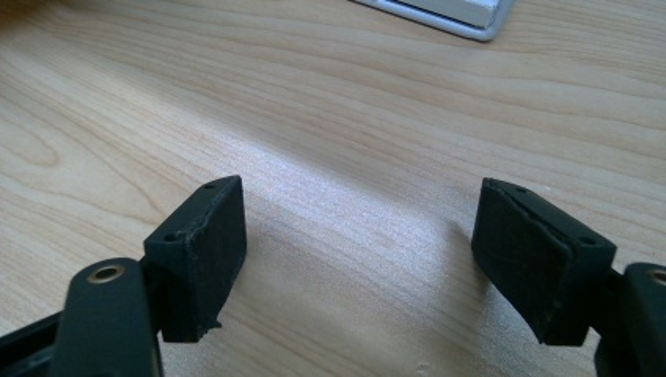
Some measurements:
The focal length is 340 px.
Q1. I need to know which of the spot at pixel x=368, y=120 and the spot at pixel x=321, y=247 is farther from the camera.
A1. The spot at pixel x=368, y=120

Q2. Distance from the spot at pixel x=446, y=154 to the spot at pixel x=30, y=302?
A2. Roughly 13.7cm

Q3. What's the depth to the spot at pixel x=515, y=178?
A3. Roughly 11.7cm

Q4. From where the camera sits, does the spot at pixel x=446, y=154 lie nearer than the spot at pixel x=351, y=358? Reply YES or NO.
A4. NO

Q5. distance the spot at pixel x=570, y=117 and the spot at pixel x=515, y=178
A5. Roughly 3.9cm

